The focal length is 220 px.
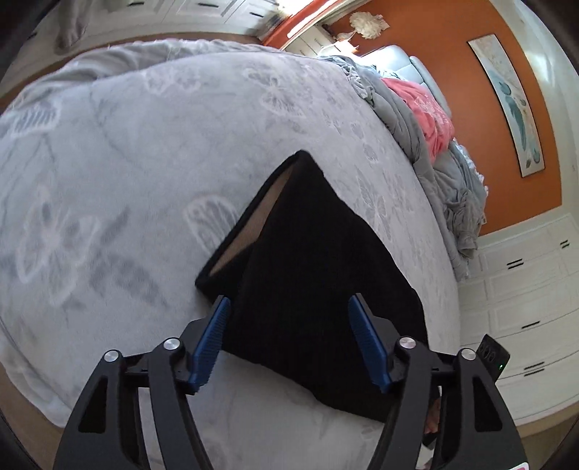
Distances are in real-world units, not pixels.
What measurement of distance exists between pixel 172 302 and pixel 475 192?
2.24 metres

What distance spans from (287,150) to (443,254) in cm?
123.4

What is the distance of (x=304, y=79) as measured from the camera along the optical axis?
1.230 feet

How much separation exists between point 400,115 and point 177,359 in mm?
1155

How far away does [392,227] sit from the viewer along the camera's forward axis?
0.45m

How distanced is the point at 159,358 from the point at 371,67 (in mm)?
1779

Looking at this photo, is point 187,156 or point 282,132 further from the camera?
point 282,132

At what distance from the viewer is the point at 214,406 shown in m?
0.12

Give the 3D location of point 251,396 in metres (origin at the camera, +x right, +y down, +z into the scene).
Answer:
(-0.031, 0.118, 0.142)

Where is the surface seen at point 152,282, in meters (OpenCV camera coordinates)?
(-0.088, 0.025, 0.122)

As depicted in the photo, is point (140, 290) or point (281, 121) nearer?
point (140, 290)

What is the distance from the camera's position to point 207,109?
0.613 ft

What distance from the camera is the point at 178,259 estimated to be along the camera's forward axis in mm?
139

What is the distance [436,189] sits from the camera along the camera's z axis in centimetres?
119.8

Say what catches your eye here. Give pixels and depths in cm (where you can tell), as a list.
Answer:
- bed (109, 181): 11.2 cm
- half-folded pants (318, 268)

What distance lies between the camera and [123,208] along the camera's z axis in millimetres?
118

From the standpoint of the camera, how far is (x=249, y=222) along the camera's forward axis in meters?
0.18
